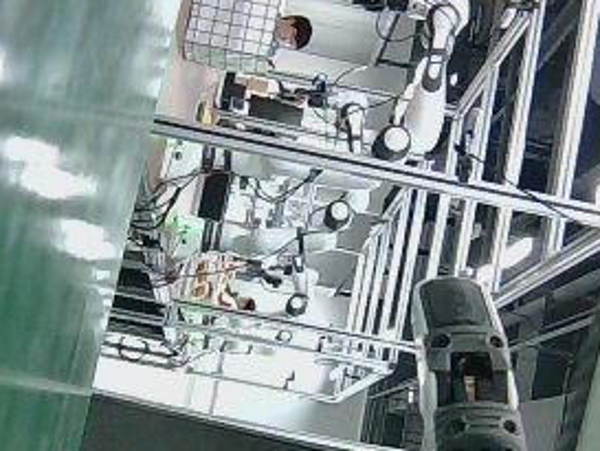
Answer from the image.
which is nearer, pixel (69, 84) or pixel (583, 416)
pixel (583, 416)

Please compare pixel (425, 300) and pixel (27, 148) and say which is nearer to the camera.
pixel (27, 148)

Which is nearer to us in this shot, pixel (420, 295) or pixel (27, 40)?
pixel (27, 40)

